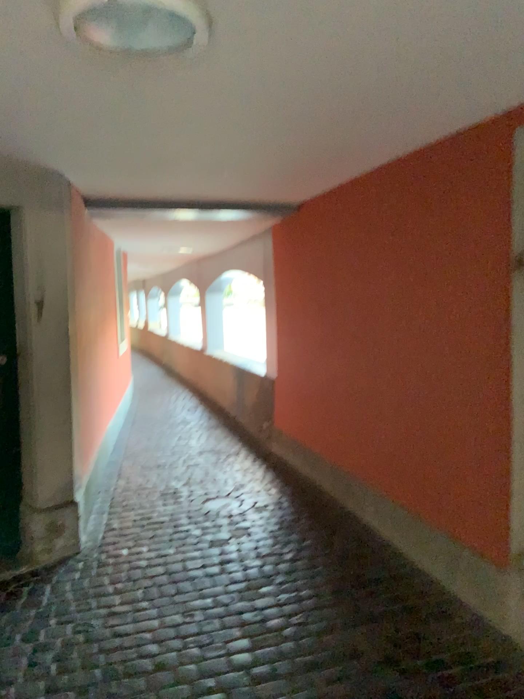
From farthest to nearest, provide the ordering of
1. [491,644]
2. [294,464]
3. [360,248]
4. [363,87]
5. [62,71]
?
[294,464]
[360,248]
[491,644]
[363,87]
[62,71]

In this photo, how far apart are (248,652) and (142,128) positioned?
211 centimetres

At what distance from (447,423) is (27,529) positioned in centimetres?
226

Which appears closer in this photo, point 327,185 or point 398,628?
point 398,628

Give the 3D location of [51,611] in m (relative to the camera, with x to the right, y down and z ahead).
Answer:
(-0.95, 1.22, 2.64)

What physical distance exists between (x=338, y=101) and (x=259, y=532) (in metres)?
2.40

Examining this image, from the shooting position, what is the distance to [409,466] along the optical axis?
10.1 feet

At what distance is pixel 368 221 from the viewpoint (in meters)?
3.38

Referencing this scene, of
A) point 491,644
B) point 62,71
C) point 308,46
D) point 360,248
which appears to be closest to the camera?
point 308,46

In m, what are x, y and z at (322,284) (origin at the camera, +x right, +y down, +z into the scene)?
(0.43, -0.40, 4.06)

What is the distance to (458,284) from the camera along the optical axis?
8.62 feet

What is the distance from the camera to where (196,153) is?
2.70m

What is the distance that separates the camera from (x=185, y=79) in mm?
1833

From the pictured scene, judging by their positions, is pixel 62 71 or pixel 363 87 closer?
pixel 62 71

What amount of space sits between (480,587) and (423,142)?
78.2 inches

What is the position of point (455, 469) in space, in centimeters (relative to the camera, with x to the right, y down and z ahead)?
(90, 59, 270)

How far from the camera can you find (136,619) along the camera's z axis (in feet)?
8.40

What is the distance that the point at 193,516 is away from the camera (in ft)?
12.0

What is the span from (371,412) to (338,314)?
28.4 inches

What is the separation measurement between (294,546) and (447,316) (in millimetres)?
1513

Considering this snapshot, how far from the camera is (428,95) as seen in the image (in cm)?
204

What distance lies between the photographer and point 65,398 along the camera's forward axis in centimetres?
312
